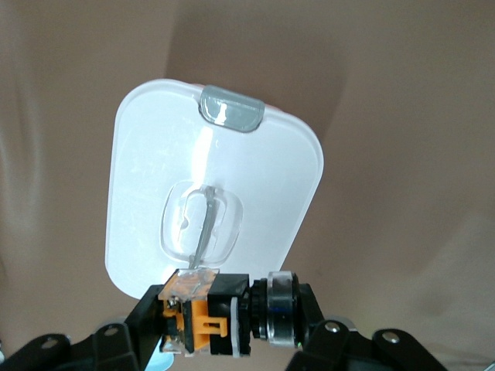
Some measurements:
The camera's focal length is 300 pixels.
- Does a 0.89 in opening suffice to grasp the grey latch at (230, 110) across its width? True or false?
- false
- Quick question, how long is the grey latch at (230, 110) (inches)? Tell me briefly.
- That's around 2.6 in.
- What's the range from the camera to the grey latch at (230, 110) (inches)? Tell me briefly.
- I'd say 12.0 in.
